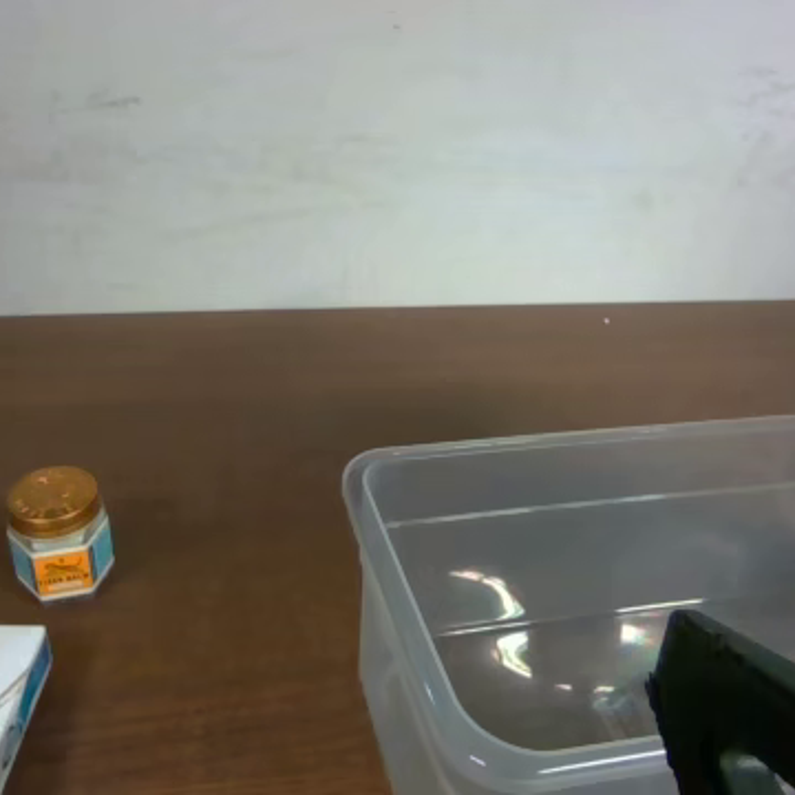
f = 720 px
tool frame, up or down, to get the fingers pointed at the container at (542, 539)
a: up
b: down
b
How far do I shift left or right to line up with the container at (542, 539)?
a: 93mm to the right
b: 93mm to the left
a
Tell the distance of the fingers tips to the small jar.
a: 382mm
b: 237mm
b
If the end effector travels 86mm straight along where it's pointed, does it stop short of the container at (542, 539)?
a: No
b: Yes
b
